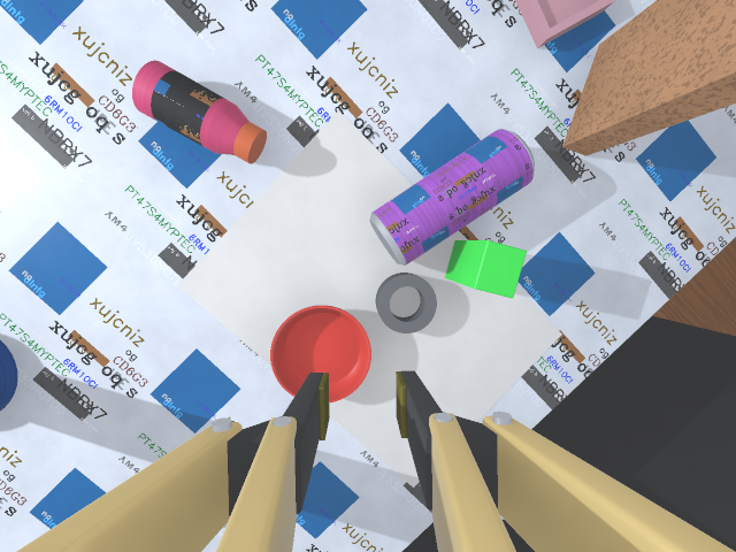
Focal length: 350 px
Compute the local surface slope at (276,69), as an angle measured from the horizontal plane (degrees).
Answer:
0 deg
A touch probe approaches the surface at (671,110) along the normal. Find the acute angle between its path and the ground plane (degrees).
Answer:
0 deg
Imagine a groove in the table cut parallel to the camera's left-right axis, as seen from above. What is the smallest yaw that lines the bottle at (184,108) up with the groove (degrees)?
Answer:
29 deg
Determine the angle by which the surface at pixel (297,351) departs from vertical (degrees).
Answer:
90 deg
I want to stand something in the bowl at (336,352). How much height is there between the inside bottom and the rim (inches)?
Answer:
0.7 inches
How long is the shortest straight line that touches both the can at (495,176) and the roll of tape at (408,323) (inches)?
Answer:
0.4 inches
